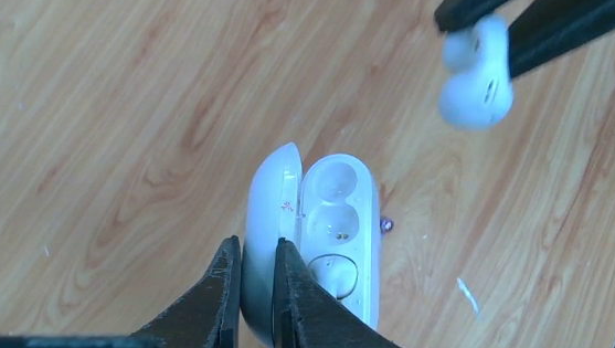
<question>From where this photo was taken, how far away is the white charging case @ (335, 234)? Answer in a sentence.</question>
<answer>Measured from the camera, the white charging case @ (335, 234) is 15.0cm away.</answer>
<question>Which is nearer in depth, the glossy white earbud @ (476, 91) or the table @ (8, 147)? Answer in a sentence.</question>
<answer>The glossy white earbud @ (476, 91) and the table @ (8, 147) differ in depth, and the closer of them is the glossy white earbud.</answer>
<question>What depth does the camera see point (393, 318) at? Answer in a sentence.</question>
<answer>Looking through the camera, point (393, 318) is about 36.2cm away.</answer>
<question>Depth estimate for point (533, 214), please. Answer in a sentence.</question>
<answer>From where the picture was taken, point (533, 214) is about 39.7cm away.</answer>
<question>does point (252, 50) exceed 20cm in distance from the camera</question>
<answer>yes</answer>
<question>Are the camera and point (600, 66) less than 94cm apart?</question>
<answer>yes</answer>
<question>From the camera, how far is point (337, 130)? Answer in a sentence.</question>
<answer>The depth at point (337, 130) is 40.1cm.</answer>
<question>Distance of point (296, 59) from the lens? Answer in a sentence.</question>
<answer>The z-distance from the camera to point (296, 59) is 41.6cm.</answer>
